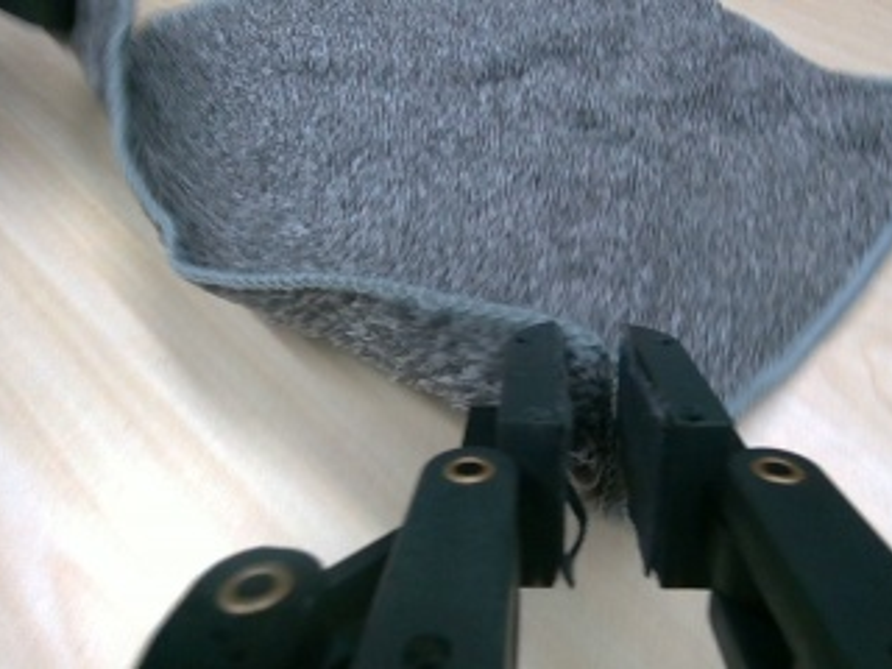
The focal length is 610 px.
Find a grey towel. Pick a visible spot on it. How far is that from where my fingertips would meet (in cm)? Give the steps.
Where the fingertips would meet: pixel (584, 369), depth ≈ 11.2 cm
Grey towel: pixel (433, 174), depth ≈ 22.2 cm
Ahead = object depth - fingertip depth = 22.2 - 11.2 = 11.0 cm
Right of the fingertips ≈ -4.7 cm
Down from the fingertips ≈ -6.5 cm
Distance = sqrt(ahead^2 + right^2 + down^2) = sqrt(11.0^2 + (-4.7)^2 + (-6.5)^2) = 13.6 cm
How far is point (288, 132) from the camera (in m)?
0.233
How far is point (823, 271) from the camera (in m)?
0.202
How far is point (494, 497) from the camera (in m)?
0.066
